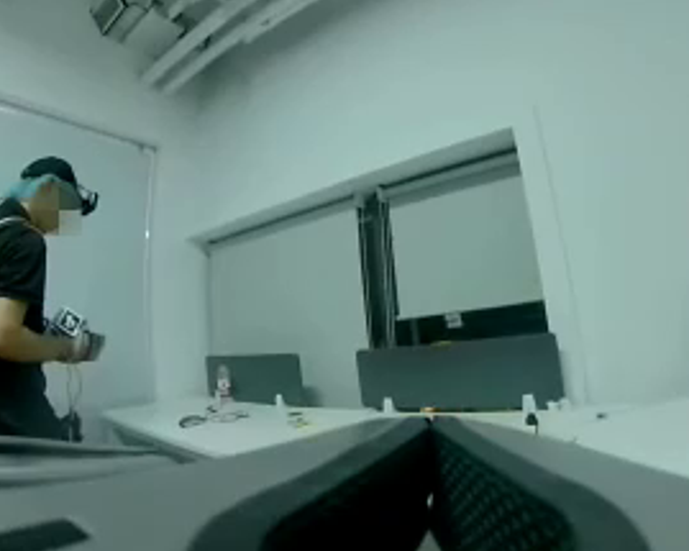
Input: Work out how far point (262, 306) is from the camera's viewpoint.
Options: 2.3 metres | 1.5 metres
Output: 2.3 metres
Input: Need depth of point (662, 234) from the camera.
Options: 1.7 metres | 3.0 metres | 1.0 metres
Output: 1.0 metres
Input: What's the length of the vector from point (405, 403) to point (508, 334)?
Options: 0.2 metres | 0.9 metres | 0.5 metres
Output: 0.5 metres
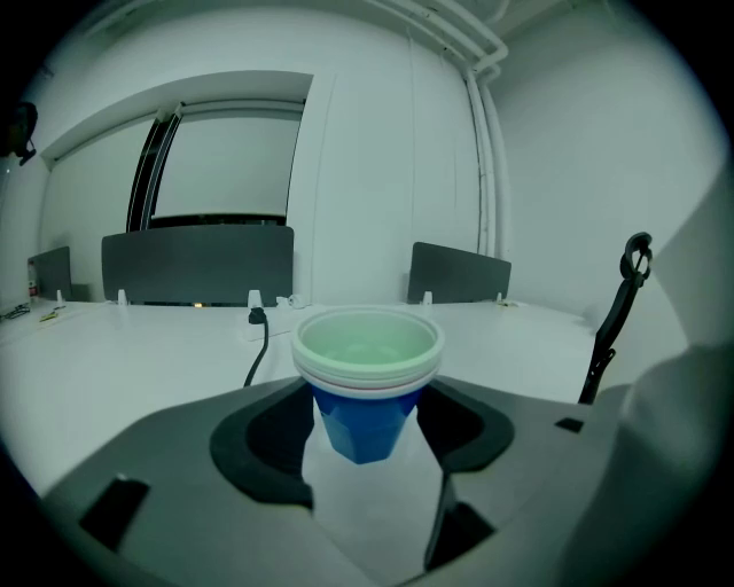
Input: Work out how far point (218, 304) is from the camera's viewpoint.
Options: 0.4 metres | 0.2 metres
Output: 0.4 metres
Input: Need depth of point (342, 345) from the camera. Roughly is fine.
Output: 0.1 metres
Input: What's the length of the vector from point (223, 292) to point (342, 345)?
Options: 0.5 metres | 0.3 metres | 0.1 metres | 1.1 metres
Output: 0.5 metres
